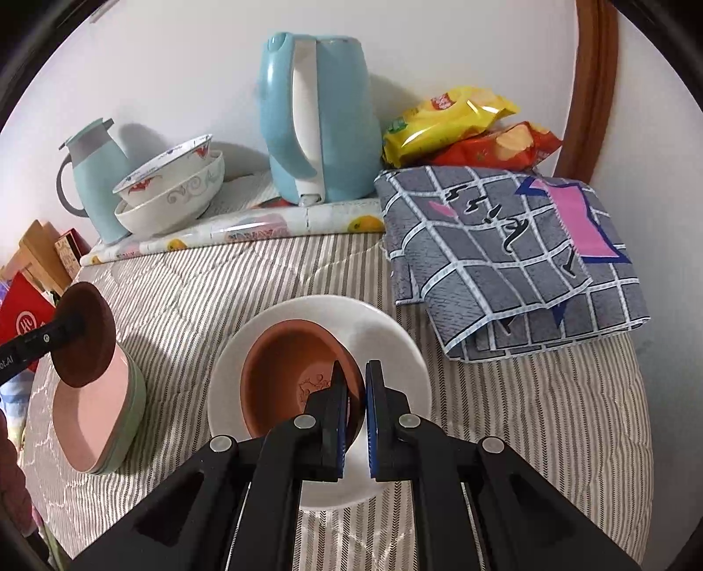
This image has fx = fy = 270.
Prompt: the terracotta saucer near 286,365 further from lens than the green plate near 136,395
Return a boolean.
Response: false

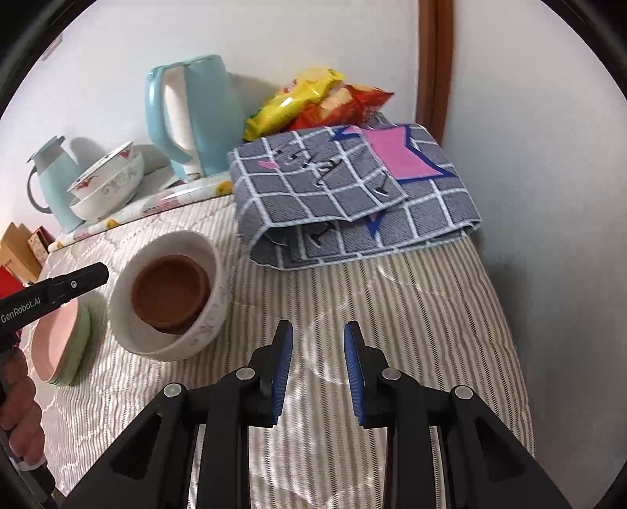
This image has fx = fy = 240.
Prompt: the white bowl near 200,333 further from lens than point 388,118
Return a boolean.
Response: false

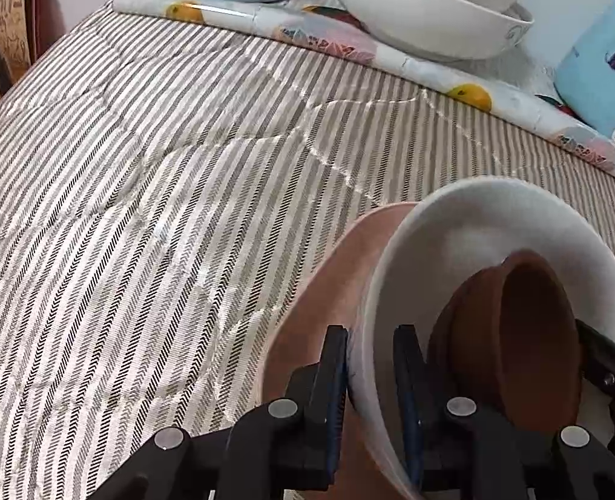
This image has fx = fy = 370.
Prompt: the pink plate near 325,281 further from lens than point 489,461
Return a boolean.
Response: true

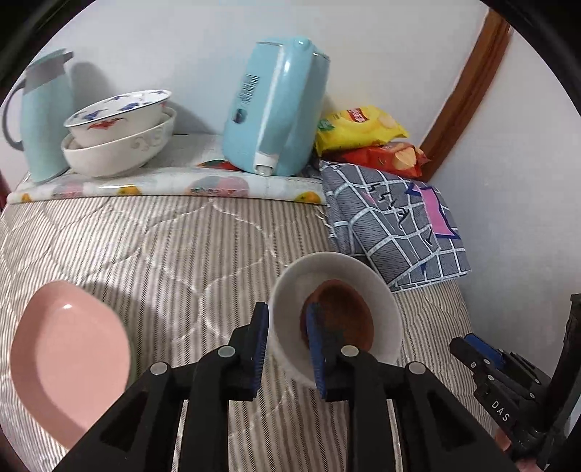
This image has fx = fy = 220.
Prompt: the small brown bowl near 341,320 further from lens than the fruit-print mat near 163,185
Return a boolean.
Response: false

